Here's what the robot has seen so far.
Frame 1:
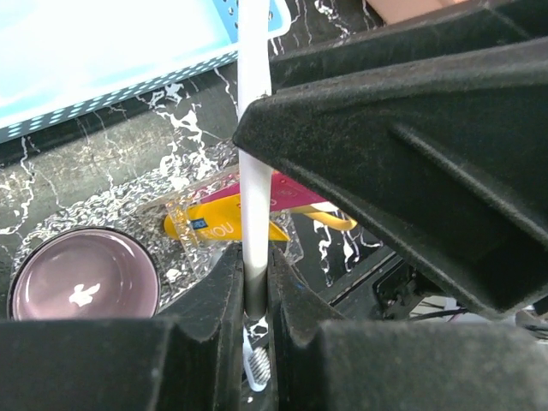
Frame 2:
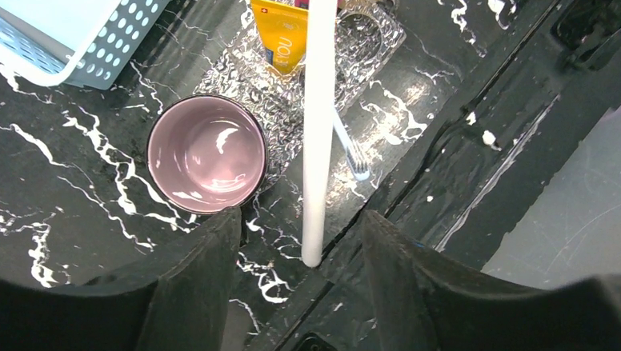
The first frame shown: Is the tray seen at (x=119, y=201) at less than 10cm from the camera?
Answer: No.
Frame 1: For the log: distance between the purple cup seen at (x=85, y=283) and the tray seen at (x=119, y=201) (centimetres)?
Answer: Looks like 7.6cm.
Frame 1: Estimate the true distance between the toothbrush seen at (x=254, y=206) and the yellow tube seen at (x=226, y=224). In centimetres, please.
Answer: Close to 15.1cm.
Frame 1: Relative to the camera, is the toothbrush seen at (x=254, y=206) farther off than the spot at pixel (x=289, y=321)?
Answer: Yes.
